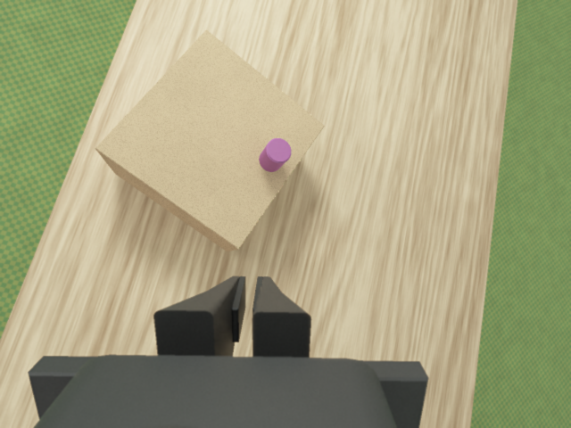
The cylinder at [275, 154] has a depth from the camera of 32cm.
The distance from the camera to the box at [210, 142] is 34cm.
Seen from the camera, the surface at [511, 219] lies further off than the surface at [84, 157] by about 134cm.
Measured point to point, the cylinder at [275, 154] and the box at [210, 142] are 7cm apart.
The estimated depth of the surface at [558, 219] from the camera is 183cm.
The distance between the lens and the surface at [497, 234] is 169cm.
